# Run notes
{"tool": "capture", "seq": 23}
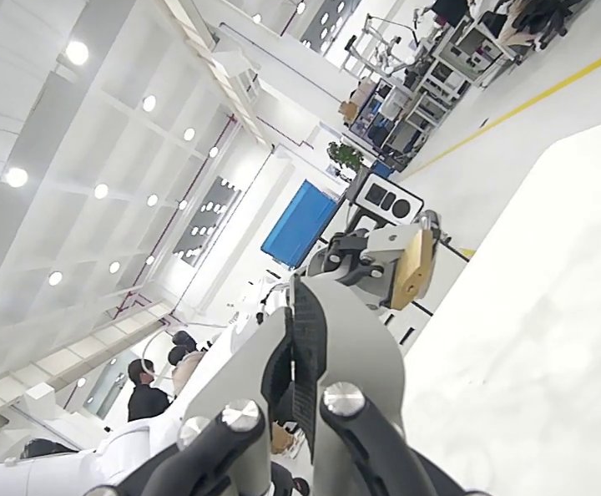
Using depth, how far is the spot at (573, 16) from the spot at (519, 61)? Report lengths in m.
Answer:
0.66 m
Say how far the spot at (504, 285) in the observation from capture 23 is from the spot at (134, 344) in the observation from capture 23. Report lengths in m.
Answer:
6.33 m
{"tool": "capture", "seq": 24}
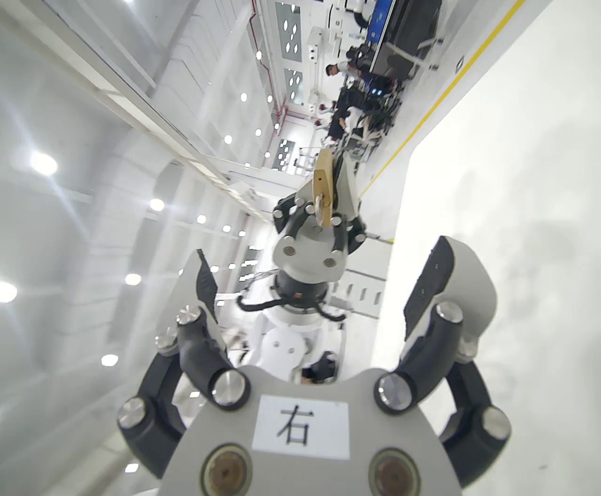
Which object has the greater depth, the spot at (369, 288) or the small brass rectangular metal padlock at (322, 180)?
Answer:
the spot at (369, 288)
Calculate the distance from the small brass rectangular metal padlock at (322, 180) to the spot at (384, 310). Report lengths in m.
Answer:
0.41 m
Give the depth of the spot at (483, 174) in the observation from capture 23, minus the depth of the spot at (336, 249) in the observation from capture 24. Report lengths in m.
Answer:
3.12 m
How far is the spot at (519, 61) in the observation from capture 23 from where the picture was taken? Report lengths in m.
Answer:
4.30 m
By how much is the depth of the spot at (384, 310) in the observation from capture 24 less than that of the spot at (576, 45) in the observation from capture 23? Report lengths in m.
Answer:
2.67 m
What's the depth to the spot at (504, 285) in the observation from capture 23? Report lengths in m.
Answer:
0.49 m
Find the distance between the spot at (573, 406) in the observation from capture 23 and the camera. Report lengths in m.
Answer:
0.29 m
